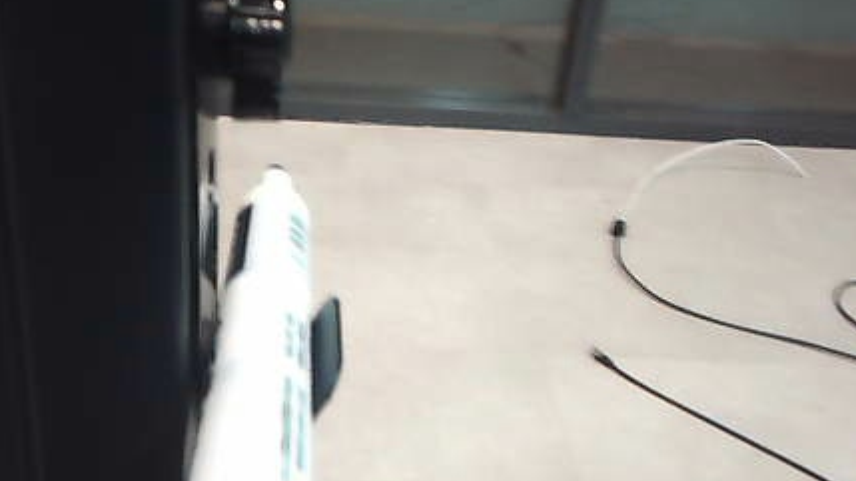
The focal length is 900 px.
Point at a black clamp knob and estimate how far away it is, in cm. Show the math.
Position in the image: (248, 0)
Endpoints: (202, 26), (290, 26)
Span in pixels = 290 − 202 = 88 px
Actual span ≈ 1.0 cm
Distance from the camera = focal length × actual span ÷ span in pixels = 900 × 1.0 ÷ 88 = 10.2 cm
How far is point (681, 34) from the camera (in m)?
2.149
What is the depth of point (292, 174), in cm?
196.5
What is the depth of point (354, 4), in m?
2.082
